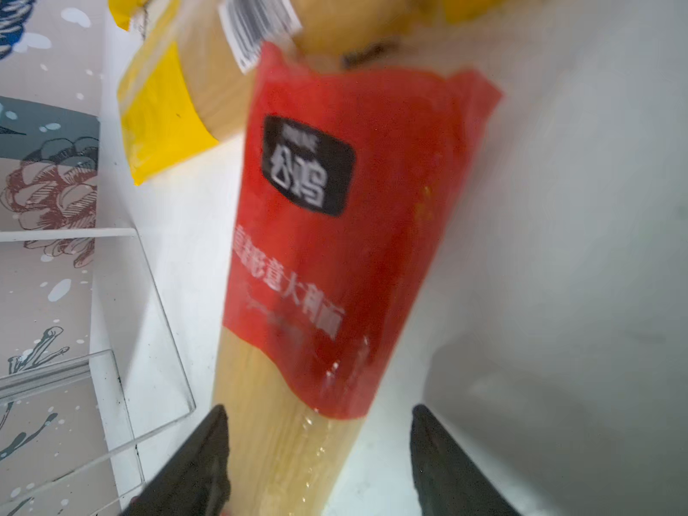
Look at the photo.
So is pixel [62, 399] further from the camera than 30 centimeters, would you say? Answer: yes
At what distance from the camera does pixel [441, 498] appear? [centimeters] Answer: 7.5 centimeters
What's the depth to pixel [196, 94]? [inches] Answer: 5.8 inches
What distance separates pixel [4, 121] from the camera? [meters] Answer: 0.347 meters
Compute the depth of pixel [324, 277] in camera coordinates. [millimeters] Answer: 89 millimeters
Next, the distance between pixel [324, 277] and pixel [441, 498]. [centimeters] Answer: 6.0 centimeters
